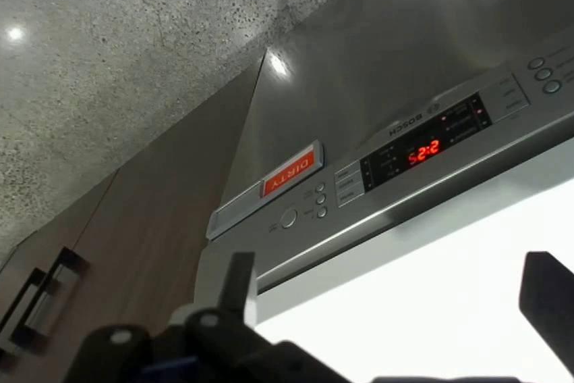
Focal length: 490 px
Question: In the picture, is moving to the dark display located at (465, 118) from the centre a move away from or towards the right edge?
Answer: towards

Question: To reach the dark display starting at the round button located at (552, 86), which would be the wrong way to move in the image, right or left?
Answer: right

